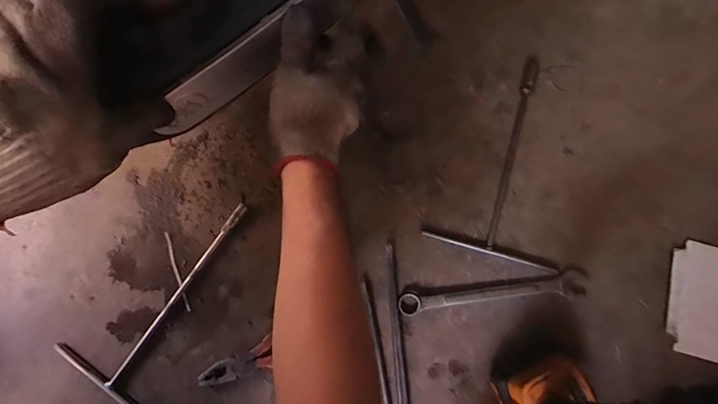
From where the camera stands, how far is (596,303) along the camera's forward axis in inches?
20.40

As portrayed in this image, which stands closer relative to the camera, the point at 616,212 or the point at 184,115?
the point at 184,115

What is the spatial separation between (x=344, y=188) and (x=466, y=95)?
245 millimetres

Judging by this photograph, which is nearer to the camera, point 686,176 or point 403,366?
point 403,366

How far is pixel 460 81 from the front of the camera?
23.18 inches

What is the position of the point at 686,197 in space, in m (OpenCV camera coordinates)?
(0.491, -0.007, 0.550)

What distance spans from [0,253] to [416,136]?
64.5cm

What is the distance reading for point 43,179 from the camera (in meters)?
0.20

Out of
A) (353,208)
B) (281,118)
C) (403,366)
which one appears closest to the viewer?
(281,118)

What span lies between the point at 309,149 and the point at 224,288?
329 millimetres

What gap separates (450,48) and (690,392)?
525mm

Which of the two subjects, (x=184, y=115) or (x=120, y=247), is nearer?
(x=184, y=115)

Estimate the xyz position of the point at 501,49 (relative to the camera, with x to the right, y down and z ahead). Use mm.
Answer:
(232, -248, 597)

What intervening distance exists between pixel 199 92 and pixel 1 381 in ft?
1.79

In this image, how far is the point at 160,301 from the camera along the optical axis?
1.699 feet

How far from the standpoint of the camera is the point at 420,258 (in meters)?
0.53

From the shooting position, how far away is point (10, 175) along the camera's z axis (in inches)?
7.59

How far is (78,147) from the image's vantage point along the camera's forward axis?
0.690ft

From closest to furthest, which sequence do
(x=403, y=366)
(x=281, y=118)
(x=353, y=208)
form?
(x=281, y=118) < (x=403, y=366) < (x=353, y=208)

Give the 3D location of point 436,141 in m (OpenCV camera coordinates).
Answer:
(0.120, -0.093, 0.564)

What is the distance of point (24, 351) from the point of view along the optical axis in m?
0.51

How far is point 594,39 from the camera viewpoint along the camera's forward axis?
23.18 inches

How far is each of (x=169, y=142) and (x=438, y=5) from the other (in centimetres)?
49.3
